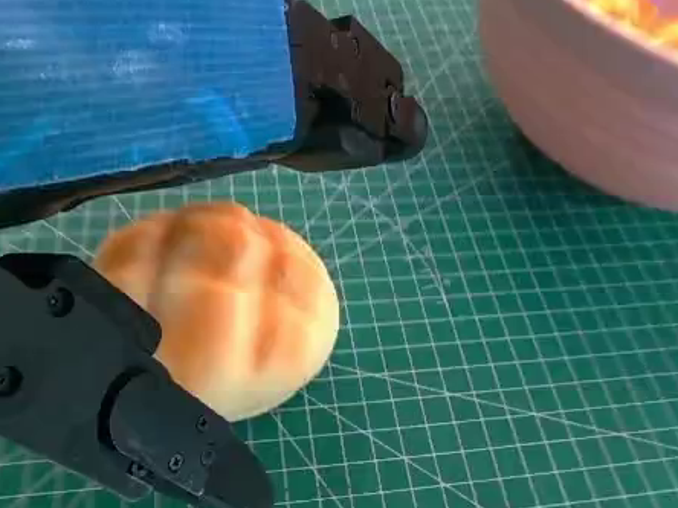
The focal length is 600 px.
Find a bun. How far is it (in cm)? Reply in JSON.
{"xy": [223, 304], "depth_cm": 15.0}
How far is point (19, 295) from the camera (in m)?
0.07
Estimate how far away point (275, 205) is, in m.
0.25
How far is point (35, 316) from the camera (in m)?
0.08
